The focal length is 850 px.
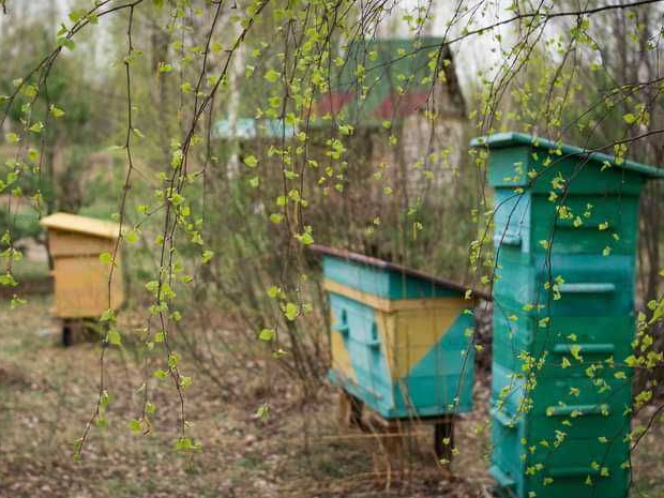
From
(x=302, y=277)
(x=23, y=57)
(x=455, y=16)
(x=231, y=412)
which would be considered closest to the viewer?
(x=302, y=277)

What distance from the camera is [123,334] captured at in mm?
8452

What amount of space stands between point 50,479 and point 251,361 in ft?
11.4

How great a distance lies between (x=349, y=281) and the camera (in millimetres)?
5878

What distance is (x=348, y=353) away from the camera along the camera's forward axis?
6144 millimetres

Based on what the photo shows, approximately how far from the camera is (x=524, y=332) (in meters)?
4.56

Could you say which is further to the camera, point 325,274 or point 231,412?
point 231,412

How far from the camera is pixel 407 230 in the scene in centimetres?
713

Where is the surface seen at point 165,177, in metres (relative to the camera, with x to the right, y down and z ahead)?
(-0.48, -0.21, 2.45)

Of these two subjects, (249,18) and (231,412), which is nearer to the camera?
(249,18)

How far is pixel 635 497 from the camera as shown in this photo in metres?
5.40

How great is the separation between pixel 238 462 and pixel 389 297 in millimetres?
2056

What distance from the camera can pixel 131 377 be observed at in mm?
8928

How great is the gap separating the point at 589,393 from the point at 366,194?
10.0 ft

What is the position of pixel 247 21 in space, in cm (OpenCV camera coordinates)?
(-26, -71, 264)

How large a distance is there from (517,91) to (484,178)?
673 mm

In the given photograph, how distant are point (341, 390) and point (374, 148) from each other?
2255mm

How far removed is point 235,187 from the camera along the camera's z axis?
781cm

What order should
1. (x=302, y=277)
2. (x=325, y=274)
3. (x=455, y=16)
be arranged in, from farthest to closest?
(x=325, y=274)
(x=455, y=16)
(x=302, y=277)

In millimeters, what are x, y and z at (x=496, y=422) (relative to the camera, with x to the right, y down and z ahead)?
(963, 1016, 4998)

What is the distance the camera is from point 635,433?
3327mm

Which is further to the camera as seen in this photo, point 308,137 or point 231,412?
point 231,412

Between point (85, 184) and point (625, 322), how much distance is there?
11.2 m
